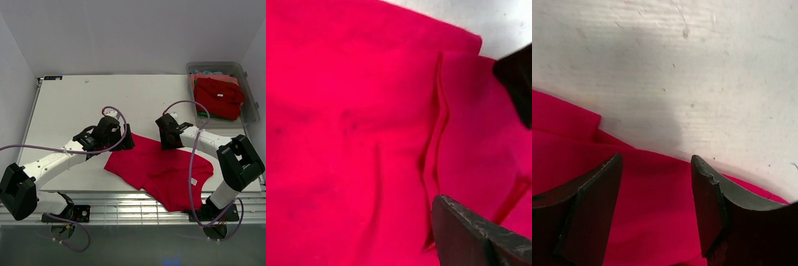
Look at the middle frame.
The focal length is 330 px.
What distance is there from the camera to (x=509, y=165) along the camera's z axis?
1.145 feet

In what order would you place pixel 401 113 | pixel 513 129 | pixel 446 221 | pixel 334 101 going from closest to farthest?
pixel 446 221, pixel 334 101, pixel 401 113, pixel 513 129

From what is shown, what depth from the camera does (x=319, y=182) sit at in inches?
9.84

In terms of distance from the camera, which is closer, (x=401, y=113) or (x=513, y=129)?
(x=401, y=113)

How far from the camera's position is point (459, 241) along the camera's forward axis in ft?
0.37

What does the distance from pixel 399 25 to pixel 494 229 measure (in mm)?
205

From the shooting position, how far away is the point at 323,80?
24.2cm

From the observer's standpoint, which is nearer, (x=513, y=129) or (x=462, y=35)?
(x=462, y=35)

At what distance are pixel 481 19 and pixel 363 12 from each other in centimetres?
11.9

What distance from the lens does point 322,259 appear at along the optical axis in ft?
0.85

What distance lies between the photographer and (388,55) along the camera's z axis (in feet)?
0.88

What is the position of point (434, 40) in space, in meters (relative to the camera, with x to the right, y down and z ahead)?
(0.028, -0.075, 0.286)

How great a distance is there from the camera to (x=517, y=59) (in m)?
0.27

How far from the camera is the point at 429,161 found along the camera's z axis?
0.29 metres

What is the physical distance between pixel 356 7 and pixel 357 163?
4.59 inches

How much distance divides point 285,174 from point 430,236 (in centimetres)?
14.5

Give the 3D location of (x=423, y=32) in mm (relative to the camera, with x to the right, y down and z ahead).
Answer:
(19, -80, 282)

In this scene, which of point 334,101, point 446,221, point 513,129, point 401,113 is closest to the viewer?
point 446,221

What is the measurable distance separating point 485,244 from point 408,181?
0.648 feet

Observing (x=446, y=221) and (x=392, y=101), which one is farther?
(x=392, y=101)

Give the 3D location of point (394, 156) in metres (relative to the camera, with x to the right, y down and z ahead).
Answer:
(-0.005, 0.020, 0.276)

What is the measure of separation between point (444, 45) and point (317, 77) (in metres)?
0.11

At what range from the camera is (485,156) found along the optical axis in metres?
0.33
